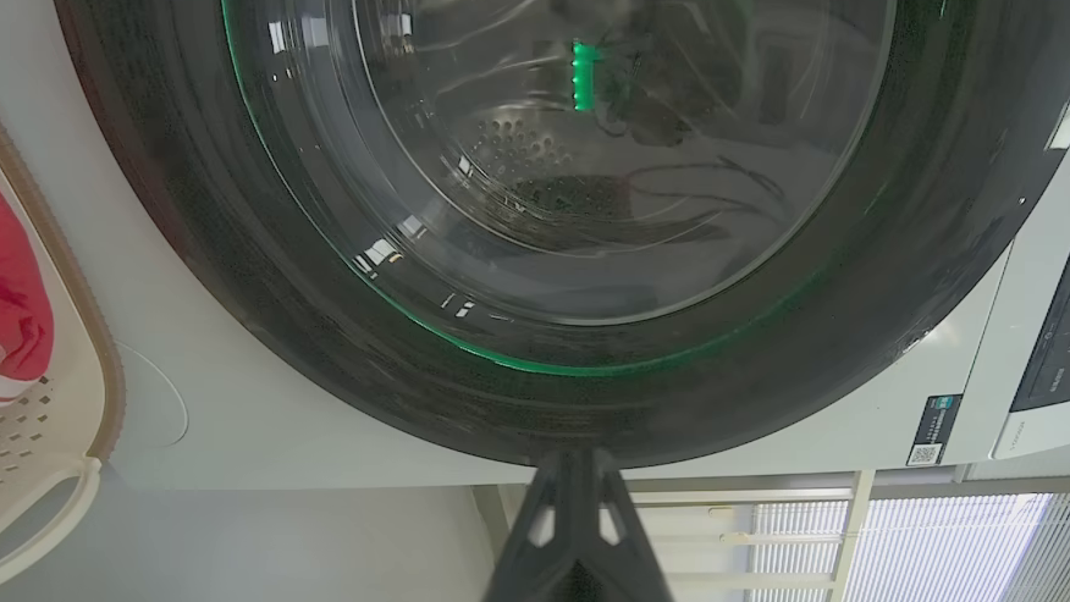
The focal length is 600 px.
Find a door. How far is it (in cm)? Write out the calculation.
Location: (282, 309)
Endpoints: (143, 205), (1036, 205)
Size in the image = 1036 - 143 = 893 px
Real size ≈ 46.1 cm
Distance = focal length × real size / size in the image = 600 × 46.1 / 893 = 31.0 cm
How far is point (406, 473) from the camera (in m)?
0.47
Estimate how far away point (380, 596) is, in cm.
109.0
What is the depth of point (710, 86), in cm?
33.3
